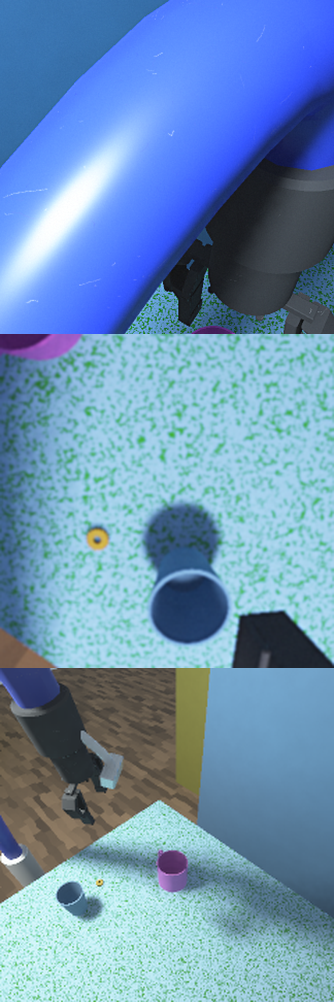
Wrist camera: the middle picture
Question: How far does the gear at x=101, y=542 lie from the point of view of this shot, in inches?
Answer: Around 18.9 in.

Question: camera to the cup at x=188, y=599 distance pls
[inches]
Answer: Around 19.1 in.

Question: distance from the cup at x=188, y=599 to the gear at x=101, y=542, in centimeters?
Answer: Around 10.7 cm.

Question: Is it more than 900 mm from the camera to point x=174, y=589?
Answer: No.

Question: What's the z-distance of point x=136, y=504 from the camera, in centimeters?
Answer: Around 48.1 cm.

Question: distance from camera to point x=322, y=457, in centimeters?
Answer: Around 47.6 cm.

